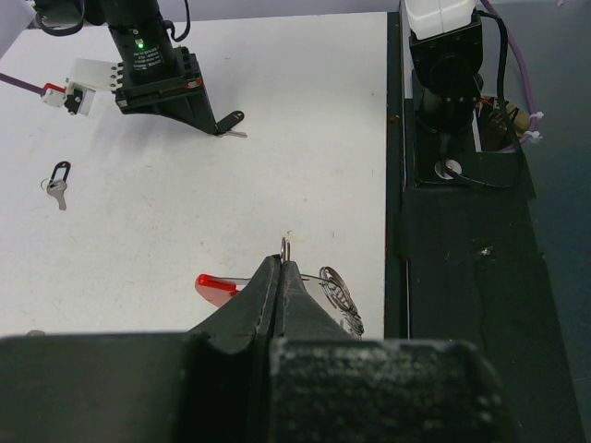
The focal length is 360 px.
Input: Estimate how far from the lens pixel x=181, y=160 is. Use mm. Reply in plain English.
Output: The camera sees pixel x=181, y=160 at a depth of 487 mm.
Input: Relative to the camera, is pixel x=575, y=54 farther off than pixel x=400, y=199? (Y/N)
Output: Y
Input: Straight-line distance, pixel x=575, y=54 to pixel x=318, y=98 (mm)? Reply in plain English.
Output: The vector from pixel x=575, y=54 to pixel x=318, y=98 has a length of 357 mm.
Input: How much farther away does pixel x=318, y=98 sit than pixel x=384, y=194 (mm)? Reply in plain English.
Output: The range offset of pixel x=318, y=98 beyond pixel x=384, y=194 is 89 mm.
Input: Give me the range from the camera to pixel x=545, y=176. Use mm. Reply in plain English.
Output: The z-distance from the camera to pixel x=545, y=176 is 408 mm.
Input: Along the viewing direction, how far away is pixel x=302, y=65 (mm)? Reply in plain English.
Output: The distance between the lens and pixel x=302, y=65 is 550 mm.
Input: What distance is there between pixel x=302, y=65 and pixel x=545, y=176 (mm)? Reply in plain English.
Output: The Euclidean distance from pixel x=302, y=65 to pixel x=545, y=176 measures 361 mm.
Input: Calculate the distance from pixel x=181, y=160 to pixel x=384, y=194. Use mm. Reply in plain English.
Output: Straight-line distance, pixel x=181, y=160 to pixel x=384, y=194: 270 mm.
